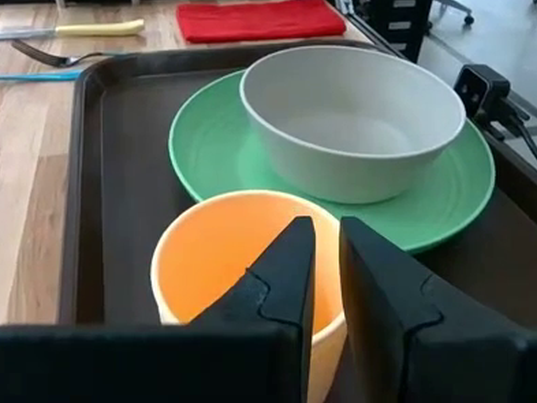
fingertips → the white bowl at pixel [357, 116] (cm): 32.5
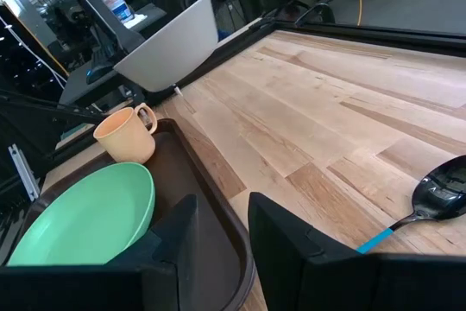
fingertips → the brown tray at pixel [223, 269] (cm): 20.7
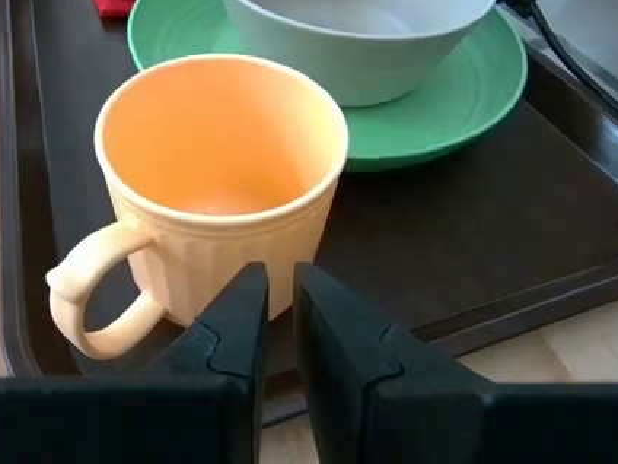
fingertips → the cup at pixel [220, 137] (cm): 11.4
